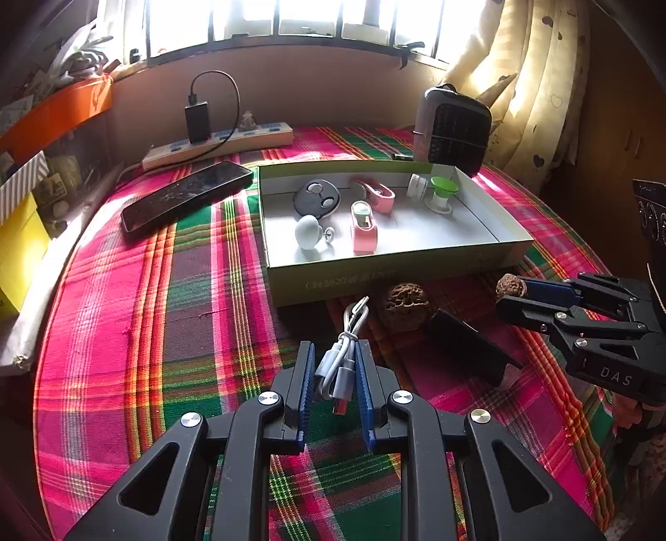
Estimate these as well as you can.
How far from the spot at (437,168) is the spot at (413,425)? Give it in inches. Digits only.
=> 11.7
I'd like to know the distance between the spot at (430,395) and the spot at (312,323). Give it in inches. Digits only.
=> 3.3
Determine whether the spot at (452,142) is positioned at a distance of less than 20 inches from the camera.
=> Yes
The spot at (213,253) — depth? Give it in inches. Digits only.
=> 7.6
